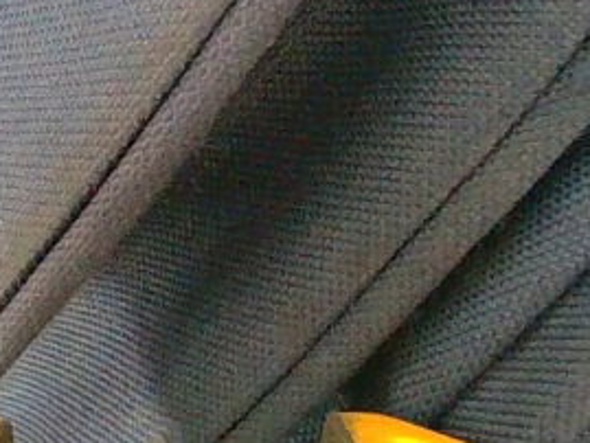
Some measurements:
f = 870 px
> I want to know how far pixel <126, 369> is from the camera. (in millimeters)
101 millimeters or so.
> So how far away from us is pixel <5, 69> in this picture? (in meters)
Pixel <5, 69> sits about 0.085 meters away.
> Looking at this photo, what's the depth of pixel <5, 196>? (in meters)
The depth is 0.088 meters.
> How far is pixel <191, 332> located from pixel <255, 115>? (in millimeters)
Just about 25 millimeters.
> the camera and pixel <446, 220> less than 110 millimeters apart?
Yep.
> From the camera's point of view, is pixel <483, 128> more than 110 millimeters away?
Nope.
